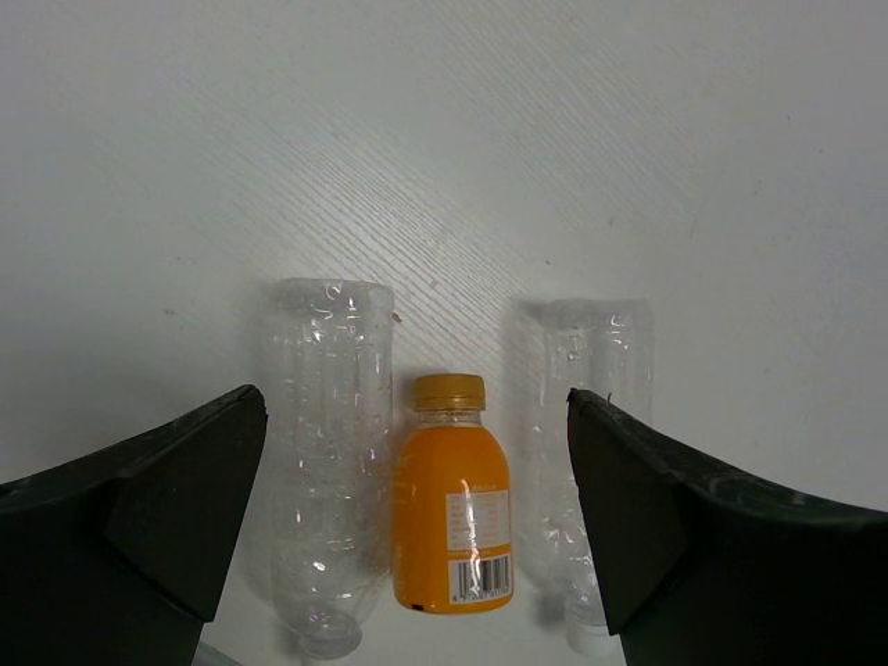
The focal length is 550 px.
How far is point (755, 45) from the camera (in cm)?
36.9
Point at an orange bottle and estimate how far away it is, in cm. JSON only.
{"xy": [451, 526], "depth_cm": 26.1}
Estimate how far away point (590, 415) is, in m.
0.13
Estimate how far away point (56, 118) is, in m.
0.26
